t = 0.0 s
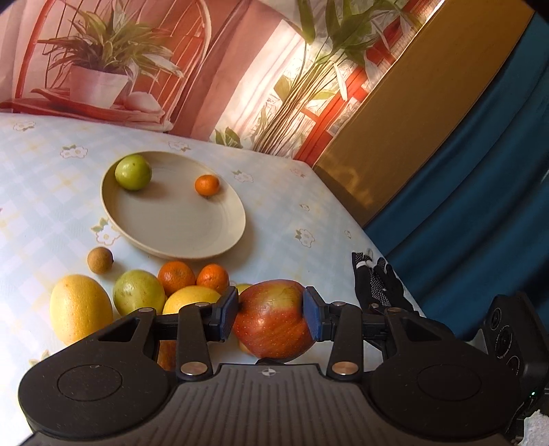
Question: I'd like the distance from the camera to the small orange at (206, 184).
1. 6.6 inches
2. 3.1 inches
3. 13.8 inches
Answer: 3.

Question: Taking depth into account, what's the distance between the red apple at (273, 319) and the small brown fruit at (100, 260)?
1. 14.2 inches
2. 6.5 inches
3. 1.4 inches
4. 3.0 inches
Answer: 2.

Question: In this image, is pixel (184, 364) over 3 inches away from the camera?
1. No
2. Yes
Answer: 1.

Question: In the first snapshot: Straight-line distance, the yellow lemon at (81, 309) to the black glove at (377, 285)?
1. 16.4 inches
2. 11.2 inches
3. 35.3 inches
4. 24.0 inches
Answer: 1.

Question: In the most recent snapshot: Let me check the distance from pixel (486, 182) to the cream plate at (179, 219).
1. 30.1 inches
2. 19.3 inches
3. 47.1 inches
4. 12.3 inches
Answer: 1.

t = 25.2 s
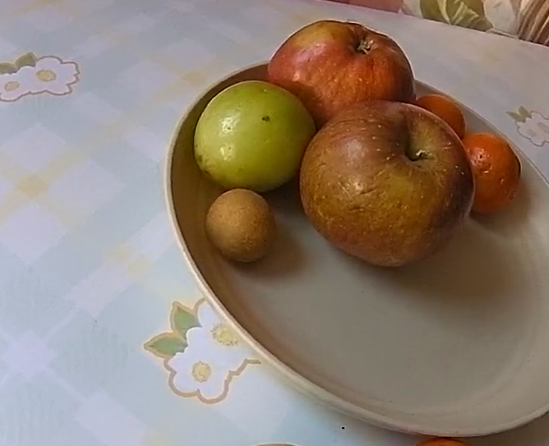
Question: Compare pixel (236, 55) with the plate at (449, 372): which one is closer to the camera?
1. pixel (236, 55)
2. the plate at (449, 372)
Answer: 2.

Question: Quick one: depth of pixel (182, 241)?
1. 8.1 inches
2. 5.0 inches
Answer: 1.

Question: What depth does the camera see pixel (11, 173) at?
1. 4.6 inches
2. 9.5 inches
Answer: 2.

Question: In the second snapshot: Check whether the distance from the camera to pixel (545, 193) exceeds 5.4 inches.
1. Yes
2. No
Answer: 1.

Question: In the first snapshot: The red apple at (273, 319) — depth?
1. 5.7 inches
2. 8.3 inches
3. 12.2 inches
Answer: 1.

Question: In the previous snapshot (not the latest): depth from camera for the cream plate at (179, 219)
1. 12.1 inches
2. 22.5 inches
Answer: 1.

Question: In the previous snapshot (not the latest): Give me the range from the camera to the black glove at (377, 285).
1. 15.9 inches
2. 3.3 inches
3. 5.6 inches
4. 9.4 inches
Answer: 1.

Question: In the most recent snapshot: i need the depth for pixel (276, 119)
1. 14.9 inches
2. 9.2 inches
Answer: 2.

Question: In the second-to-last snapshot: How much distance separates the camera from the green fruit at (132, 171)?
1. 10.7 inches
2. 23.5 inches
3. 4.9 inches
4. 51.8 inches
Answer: 1.

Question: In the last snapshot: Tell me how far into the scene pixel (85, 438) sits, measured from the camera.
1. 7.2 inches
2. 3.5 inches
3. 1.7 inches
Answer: 1.

